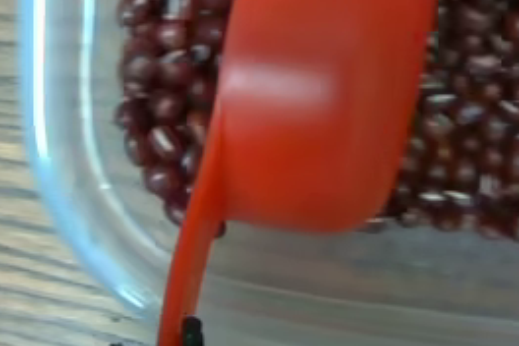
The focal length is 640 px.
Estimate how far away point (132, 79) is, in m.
0.14
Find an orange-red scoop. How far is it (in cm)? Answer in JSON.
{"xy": [333, 16], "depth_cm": 9.6}
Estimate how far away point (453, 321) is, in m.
0.17
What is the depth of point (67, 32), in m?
0.17
